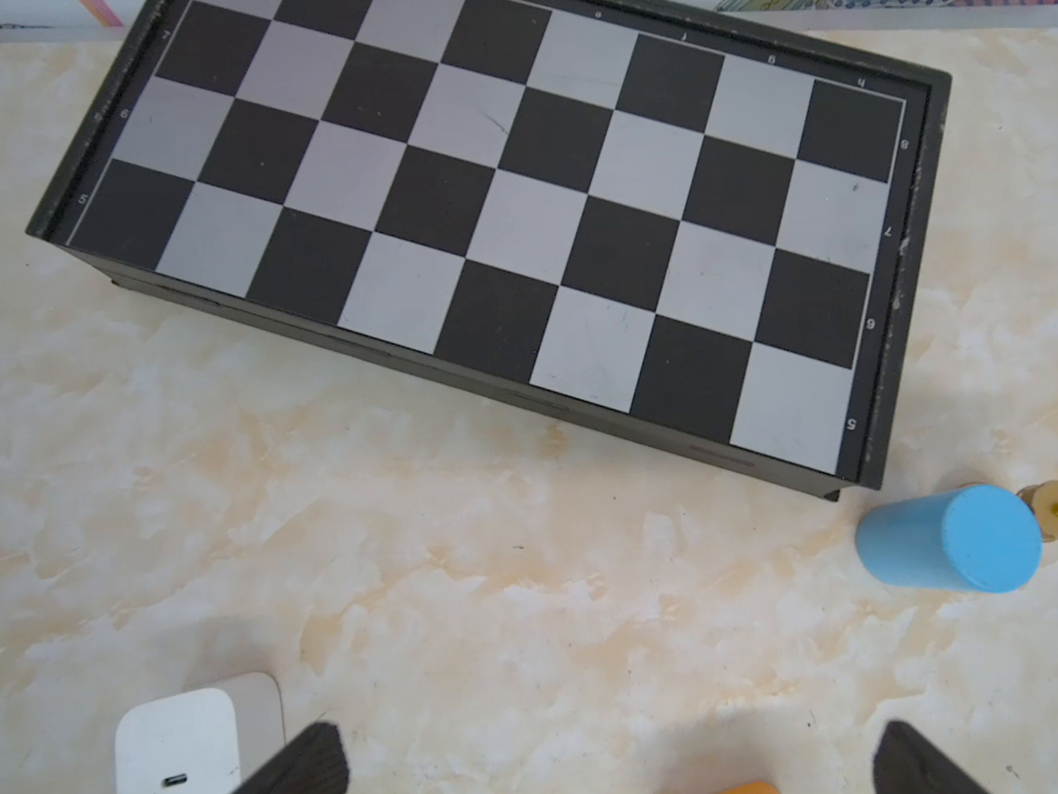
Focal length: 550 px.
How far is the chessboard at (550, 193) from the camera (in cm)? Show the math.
Physical span ≈ 31.3 cm
Endpoints: (111, 74), (912, 292)
Span in the image = √((912 - 111)² + (292 - 74)²) = 830 px
Distance from the camera = focal length × physical span / span in the image = 550 × 31.3 / 830 = 20.7 cm
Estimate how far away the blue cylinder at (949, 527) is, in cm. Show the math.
Physical span ≈ 2.9 cm
Endpoints: (945, 589), (952, 491)
Span in the image = √((952 - 945)² + (589 - 491)²) = 98 px
Distance from the camera = focal length × physical span / span in the image = 550 × 2.9 / 98 = 16.3 cm
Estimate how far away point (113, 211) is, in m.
0.203
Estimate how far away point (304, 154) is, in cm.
20.7
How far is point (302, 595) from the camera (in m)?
0.212
